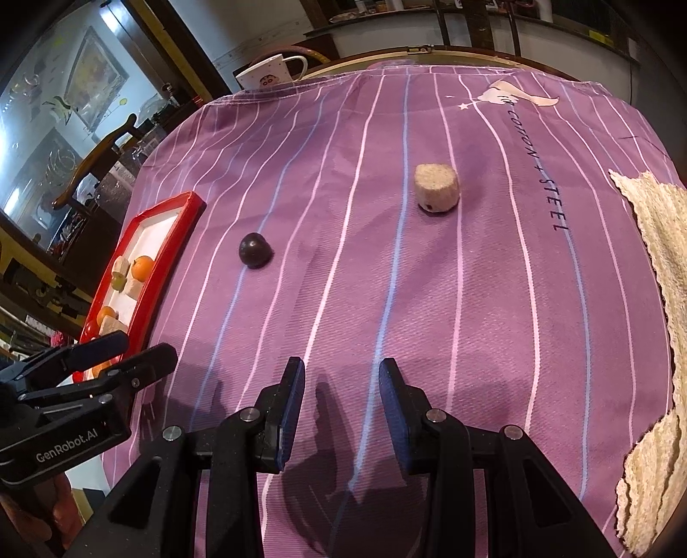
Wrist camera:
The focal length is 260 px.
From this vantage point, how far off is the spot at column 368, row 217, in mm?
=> 191 mm
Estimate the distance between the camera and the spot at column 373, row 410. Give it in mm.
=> 129 mm
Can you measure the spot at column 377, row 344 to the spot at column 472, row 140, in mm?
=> 202 mm
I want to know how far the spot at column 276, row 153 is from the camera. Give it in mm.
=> 291 mm
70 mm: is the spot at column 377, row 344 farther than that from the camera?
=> Yes
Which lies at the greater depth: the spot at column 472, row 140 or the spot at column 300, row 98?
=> The spot at column 300, row 98
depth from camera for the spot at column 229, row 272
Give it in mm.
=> 217 mm
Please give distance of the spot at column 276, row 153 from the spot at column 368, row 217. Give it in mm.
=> 187 mm
